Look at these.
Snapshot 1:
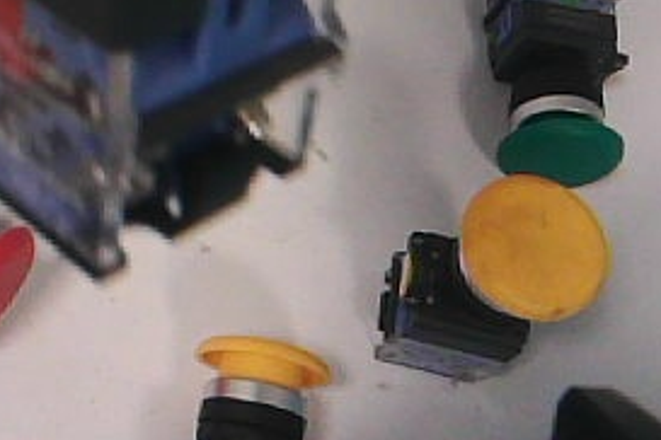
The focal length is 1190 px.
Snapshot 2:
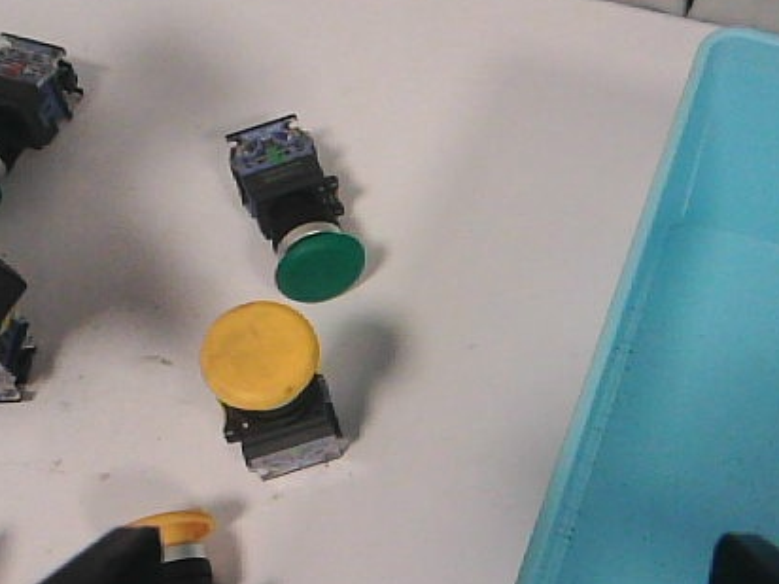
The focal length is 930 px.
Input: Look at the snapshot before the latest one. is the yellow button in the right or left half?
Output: right
